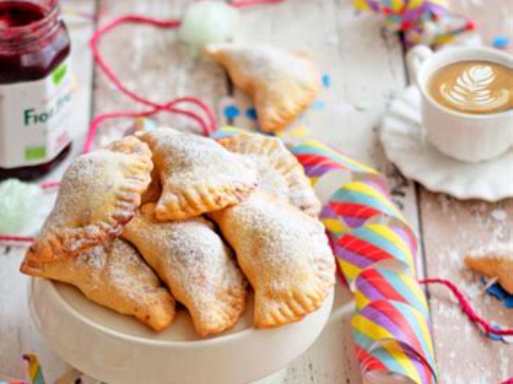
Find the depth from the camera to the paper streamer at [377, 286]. 106.5 cm.
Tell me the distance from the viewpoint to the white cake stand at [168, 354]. 96.9 cm.
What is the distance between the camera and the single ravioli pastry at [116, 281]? 97.6 cm.
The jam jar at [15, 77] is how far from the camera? 110.9 cm.
